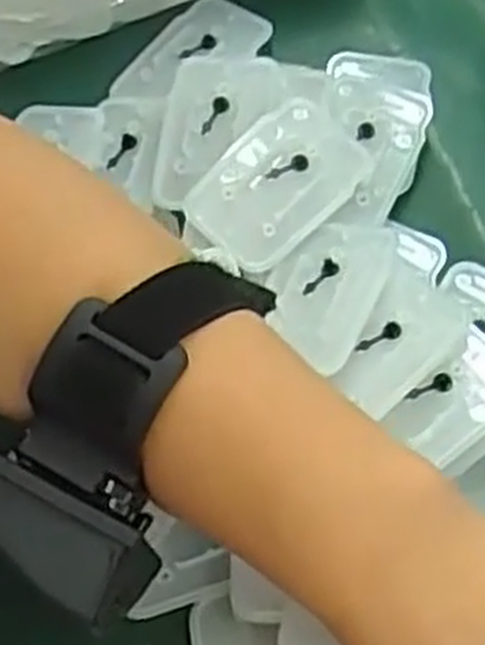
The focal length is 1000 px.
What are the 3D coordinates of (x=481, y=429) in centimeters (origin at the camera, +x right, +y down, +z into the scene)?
(8.0, 3.6, 32.8)

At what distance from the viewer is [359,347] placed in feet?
1.124

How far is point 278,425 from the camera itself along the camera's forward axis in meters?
0.266

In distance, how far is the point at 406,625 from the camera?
258mm

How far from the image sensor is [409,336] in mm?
342

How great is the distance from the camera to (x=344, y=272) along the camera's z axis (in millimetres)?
358

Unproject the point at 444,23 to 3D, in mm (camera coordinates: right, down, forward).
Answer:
(90, -133, 436)

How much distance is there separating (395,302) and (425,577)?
0.385 ft

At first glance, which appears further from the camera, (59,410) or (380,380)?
(380,380)

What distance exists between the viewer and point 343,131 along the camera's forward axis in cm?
38.6

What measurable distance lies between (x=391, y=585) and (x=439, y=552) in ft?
0.050

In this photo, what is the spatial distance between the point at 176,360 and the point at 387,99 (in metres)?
0.174

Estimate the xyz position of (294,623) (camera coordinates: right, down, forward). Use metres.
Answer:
(0.017, 0.094, 0.313)

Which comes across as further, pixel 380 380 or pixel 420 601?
pixel 380 380

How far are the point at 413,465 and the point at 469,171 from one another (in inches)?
6.43

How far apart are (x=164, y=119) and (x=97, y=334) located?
15.5 cm

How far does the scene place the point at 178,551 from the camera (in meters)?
0.341

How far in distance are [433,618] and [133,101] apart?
25.4cm

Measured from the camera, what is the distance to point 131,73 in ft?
1.419

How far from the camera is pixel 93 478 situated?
0.286 m
